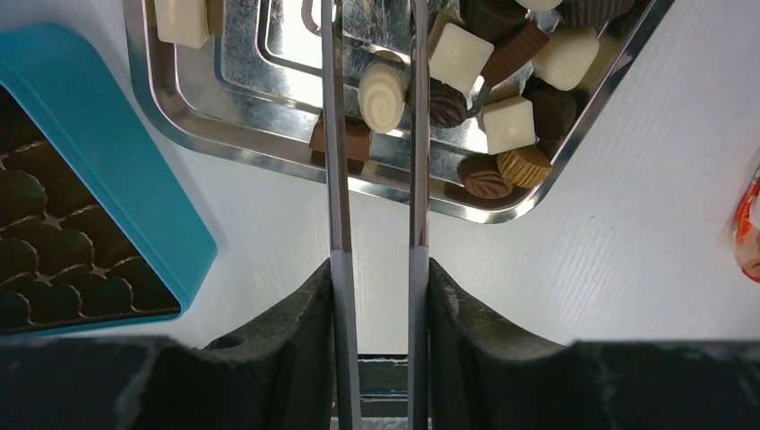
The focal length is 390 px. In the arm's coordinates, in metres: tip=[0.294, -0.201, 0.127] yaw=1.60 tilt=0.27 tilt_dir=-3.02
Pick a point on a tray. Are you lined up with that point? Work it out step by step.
Tray: pixel (228, 93)
Where the gripper would land: (386, 139)
Error right in the picture ≈ -0.094 m
Error up in the picture ≈ 0.030 m
Picture right, in the arm's axes = (cos(yaw), sin(yaw)) = (cos(1.60), sin(1.60)) = (-0.029, 1.000)
Picture up, in the arm's axes = (-sin(yaw), cos(yaw)) = (-1.000, -0.029)
Move = error right × picture right + error up × picture up = -0.094 × (-0.029, 1.000) + 0.030 × (-1.000, -0.029) = (-0.027, -0.095) m
New position = tip + move = (0.294, -0.201) + (-0.027, -0.095) = (0.267, -0.296) m
Distance to move = √((-0.027)² + (-0.095)²) = 0.099 m
Lined up (within 0.02 m)? 0.099 ≥ 0.02, so no
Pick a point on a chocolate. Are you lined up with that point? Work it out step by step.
Chocolate: pixel (484, 183)
Where the gripper would land: (386, 139)
Error right in the picture ≈ 0.061 m
Error up in the picture ≈ -0.023 m
Picture right, in the arm's axes = (cos(yaw), sin(yaw)) = (cos(1.60), sin(1.60)) = (-0.029, 1.000)
Picture up, in the arm's axes = (-sin(yaw), cos(yaw)) = (-1.000, -0.029)
Move = error right × picture right + error up × picture up = 0.061 × (-0.029, 1.000) + (-0.023) × (-1.000, -0.029) = (0.021, 0.062) m
New position = tip + move = (0.294, -0.201) + (0.021, 0.062) = (0.315, -0.139) m
Distance to move = √(0.021² + 0.062²) = 0.065 m
Lined up (within 0.02 m)? 0.065 ≥ 0.02, so no
